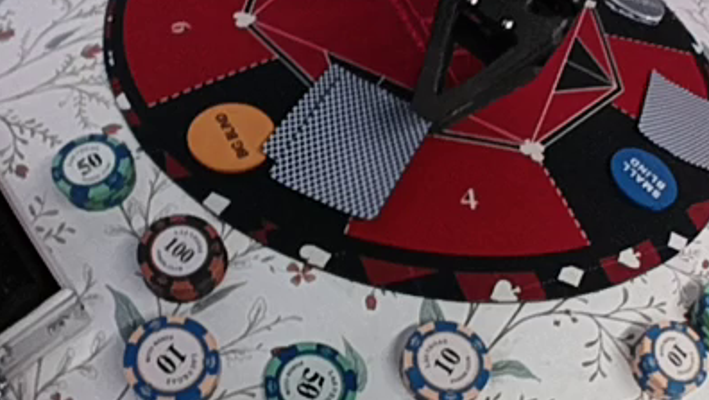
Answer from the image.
A crop window is centered on the blue button near [643, 176]. To re-center it on the orange button near [228, 135], which way should it slide, left or right?
Answer:
left
A pointer held at the blue button near [643, 176] should indicate the orange button near [228, 135]. Which way in the image does it aim horizontally, left or right?
Answer:
left
